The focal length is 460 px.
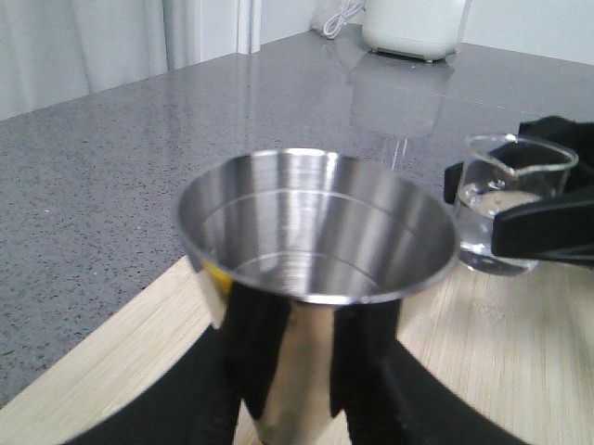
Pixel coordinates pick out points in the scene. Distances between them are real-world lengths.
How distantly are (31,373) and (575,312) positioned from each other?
1.030ft

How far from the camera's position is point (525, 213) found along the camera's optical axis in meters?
0.197

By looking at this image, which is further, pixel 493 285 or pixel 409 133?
pixel 409 133

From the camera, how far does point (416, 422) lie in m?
0.067

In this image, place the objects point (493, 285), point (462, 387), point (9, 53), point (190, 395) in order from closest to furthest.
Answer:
point (190, 395) < point (462, 387) < point (493, 285) < point (9, 53)

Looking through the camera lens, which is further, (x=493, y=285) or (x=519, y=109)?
(x=519, y=109)

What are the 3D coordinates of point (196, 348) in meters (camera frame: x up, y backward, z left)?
(-0.027, -0.088, 0.019)

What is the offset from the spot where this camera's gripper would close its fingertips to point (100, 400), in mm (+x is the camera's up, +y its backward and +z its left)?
(-53, -87, 86)

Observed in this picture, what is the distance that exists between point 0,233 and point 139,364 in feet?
0.593

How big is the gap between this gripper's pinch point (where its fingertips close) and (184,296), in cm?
16.4

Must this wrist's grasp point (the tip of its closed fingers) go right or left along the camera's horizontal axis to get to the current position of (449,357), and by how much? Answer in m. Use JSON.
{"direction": "right", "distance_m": 0.082}

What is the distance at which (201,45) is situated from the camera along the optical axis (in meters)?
0.781

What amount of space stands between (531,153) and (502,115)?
0.513m

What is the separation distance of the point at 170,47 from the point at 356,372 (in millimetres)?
734

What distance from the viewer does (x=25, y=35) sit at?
1.626ft

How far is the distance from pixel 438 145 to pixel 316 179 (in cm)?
50.3

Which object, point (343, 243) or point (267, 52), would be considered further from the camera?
point (267, 52)

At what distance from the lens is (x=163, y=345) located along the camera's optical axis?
0.234m

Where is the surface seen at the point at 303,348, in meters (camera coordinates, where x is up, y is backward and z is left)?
(-0.020, -0.065, -0.001)

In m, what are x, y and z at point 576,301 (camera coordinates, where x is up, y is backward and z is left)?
(-0.063, -0.299, -0.181)

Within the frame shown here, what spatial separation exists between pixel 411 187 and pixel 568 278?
11.56 inches

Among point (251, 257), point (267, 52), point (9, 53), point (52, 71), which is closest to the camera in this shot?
point (251, 257)

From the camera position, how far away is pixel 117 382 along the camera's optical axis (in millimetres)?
212

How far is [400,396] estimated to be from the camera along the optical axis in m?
0.074

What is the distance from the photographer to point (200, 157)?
46.9 cm

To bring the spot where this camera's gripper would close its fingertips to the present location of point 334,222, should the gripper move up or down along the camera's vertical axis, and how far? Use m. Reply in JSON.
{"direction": "up", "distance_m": 0.029}

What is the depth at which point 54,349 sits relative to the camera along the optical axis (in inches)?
9.66
